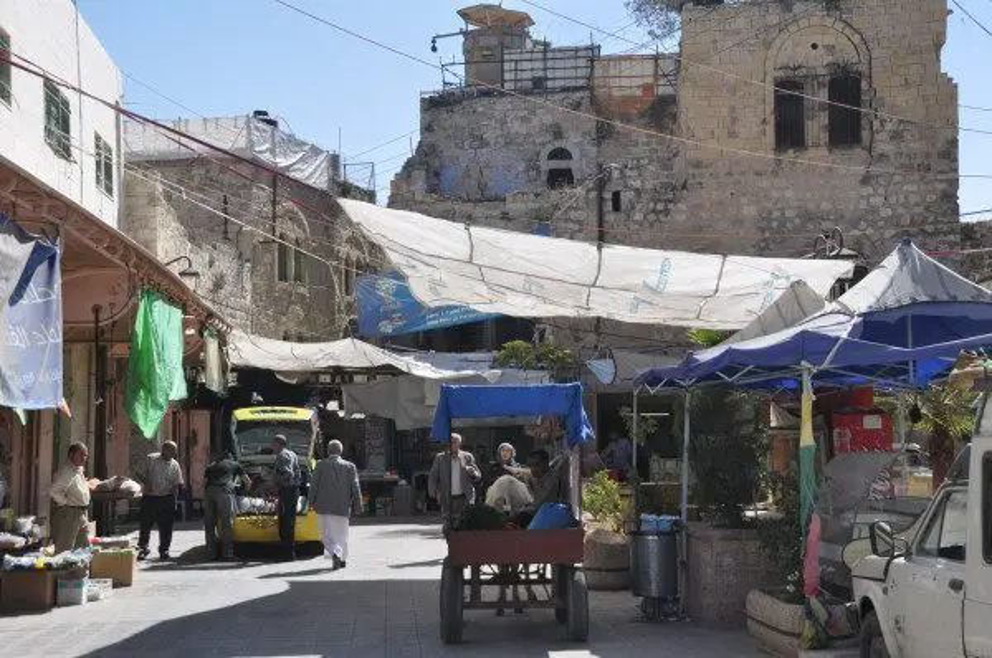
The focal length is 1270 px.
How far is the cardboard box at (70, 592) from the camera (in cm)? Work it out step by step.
Endpoints: (56, 592), (88, 592)
True size ≈ 32.4 cm
Apparent size = 88 - 56 = 32 px
Distance from the camera = focal length × true size / apparent size = 1270 × 32.4 / 32 = 1285.9 cm
